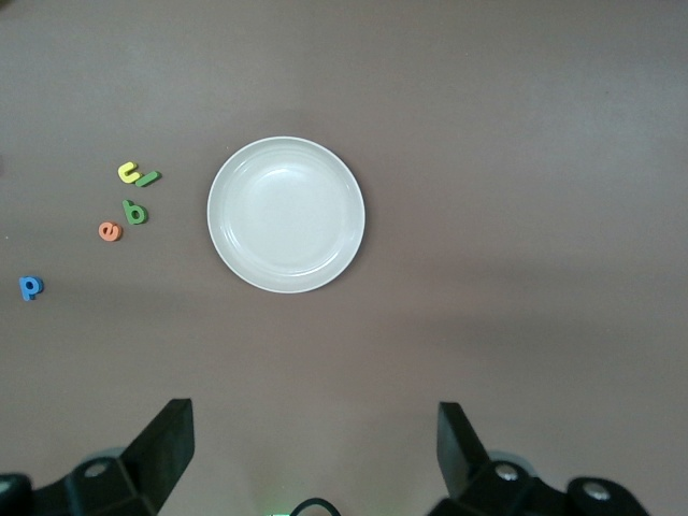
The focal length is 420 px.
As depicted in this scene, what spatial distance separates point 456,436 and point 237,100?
1.630 ft

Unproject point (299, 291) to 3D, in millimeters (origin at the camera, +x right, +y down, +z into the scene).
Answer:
(-63, 43, 554)

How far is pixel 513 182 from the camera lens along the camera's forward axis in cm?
53.5

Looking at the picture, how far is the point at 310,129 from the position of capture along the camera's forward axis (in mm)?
523

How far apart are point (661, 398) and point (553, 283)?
249mm

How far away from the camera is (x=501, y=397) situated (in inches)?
23.74

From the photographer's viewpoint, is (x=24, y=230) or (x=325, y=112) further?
(x=24, y=230)

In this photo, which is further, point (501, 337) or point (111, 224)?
point (501, 337)

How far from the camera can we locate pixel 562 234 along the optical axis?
1.803ft

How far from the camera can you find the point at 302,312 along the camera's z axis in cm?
57.9

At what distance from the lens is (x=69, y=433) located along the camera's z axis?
62.5 centimetres

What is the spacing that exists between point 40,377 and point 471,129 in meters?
0.698

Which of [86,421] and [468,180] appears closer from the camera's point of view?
[468,180]

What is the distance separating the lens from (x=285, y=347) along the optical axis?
591mm

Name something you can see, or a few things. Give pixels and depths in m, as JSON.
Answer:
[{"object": "beige plate", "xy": [286, 215], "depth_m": 0.547}]

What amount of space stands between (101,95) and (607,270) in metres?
0.698

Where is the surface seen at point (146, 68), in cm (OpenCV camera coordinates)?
(-24.7, -23.6, 50.9)

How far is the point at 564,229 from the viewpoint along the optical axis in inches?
21.56
